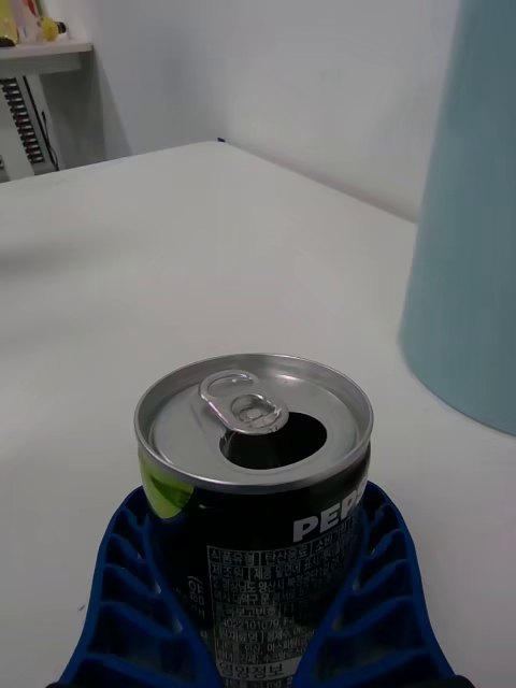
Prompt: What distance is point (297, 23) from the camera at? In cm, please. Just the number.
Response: 48.7

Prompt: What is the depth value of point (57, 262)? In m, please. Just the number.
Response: 0.402

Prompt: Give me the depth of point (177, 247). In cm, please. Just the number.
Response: 41.5

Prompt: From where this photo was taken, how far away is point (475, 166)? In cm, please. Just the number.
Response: 17.4

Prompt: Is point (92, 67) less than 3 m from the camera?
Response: Yep

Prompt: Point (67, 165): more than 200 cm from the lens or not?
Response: Yep

